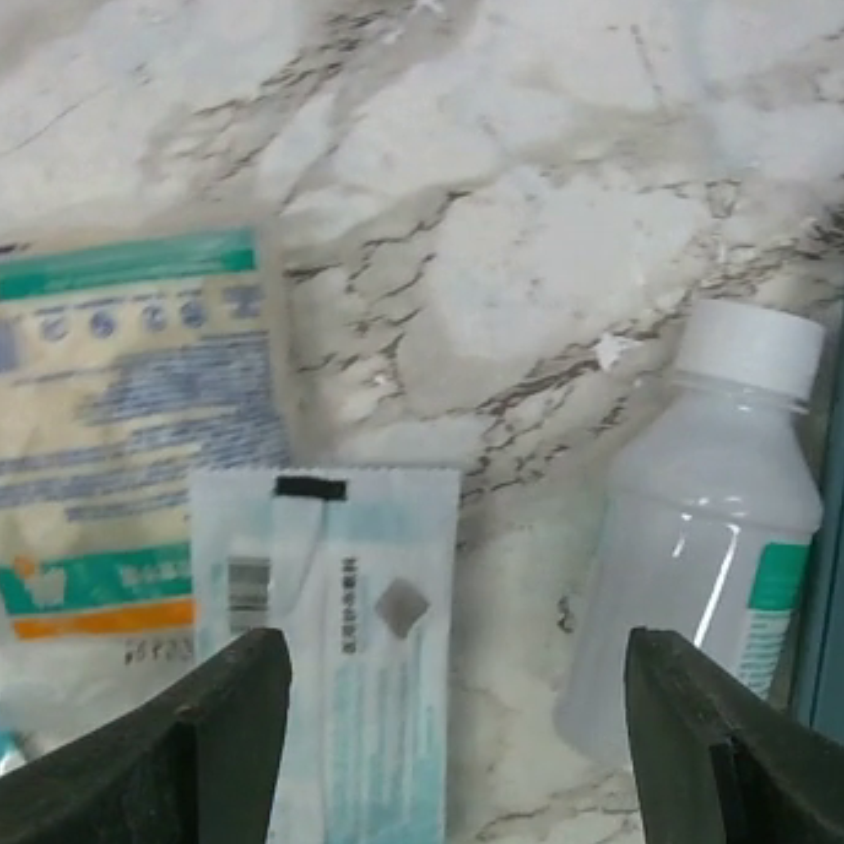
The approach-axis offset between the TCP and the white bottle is 4 cm.
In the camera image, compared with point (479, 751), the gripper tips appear higher.
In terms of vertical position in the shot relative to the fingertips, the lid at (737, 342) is further up.
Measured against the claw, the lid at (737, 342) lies right.
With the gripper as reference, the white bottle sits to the right.
